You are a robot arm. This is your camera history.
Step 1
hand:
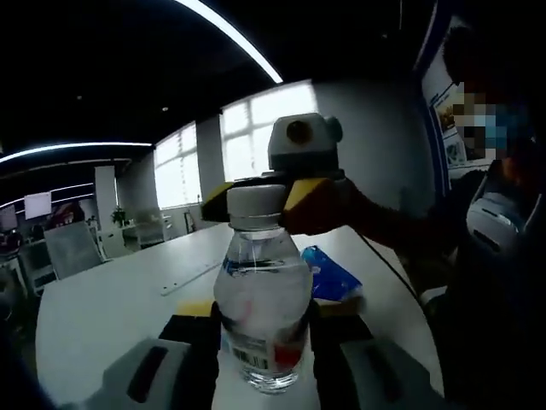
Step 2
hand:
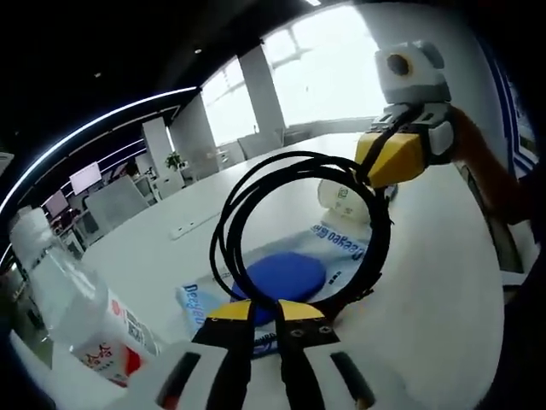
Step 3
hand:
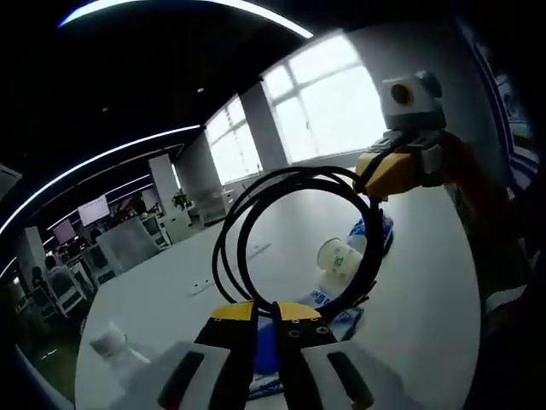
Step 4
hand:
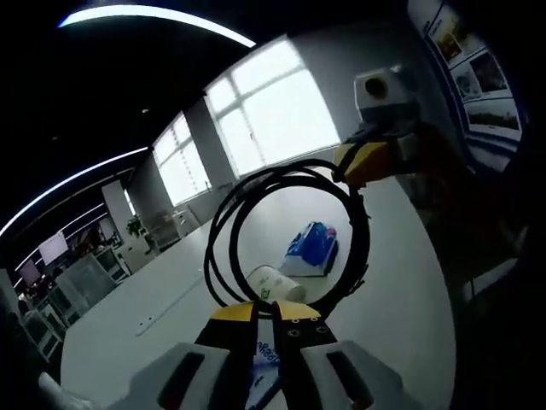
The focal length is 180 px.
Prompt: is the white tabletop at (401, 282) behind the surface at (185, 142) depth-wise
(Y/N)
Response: N.

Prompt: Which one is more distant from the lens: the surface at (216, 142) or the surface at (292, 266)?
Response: The surface at (216, 142).

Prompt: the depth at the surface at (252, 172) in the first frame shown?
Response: 2.93 m.

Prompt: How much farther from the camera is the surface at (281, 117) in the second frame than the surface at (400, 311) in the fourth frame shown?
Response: 2.57 m.

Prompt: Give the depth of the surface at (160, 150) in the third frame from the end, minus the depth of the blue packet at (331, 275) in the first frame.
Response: 4.37 m.

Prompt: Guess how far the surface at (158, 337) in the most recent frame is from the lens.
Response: 0.27 m.

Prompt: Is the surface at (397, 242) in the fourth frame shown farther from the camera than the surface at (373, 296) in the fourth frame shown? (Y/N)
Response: Y.

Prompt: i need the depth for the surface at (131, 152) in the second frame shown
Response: 4.36 m.

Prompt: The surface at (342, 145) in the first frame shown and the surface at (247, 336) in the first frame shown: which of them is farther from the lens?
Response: The surface at (342, 145) in the first frame shown.

